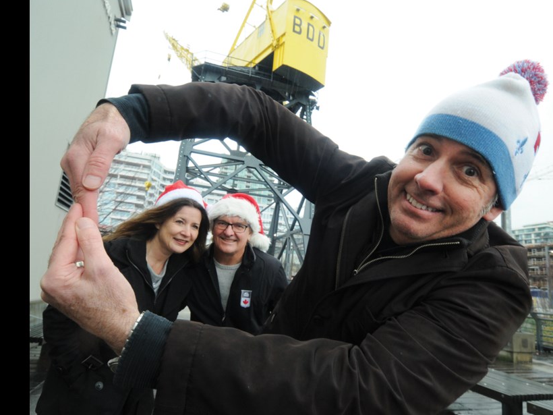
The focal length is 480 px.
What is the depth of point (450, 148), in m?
0.948
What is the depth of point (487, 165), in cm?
94.3
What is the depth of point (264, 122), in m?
1.008
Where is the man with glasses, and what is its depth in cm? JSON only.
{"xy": [237, 268], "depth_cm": 212.1}
